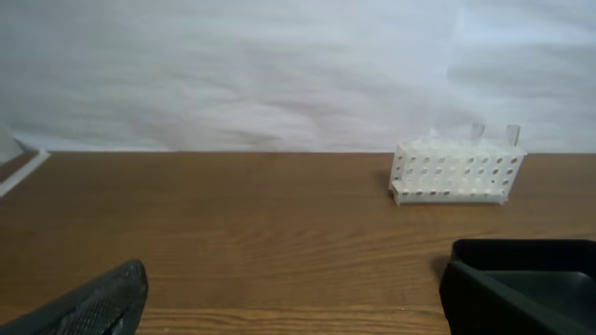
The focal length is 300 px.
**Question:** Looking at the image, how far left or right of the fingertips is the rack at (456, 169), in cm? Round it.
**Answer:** right: 24 centimeters

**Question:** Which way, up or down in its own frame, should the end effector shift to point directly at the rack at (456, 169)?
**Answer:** down

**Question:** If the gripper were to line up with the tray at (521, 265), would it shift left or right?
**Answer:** right

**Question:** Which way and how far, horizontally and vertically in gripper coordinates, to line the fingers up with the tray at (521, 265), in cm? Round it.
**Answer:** right: 26 centimeters, then down: 18 centimeters

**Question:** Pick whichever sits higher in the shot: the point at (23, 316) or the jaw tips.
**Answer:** the jaw tips

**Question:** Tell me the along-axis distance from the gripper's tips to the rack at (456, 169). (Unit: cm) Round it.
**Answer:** 34 centimeters

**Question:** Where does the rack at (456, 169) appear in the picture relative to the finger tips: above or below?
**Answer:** above

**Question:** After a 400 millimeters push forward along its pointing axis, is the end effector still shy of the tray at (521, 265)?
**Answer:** no

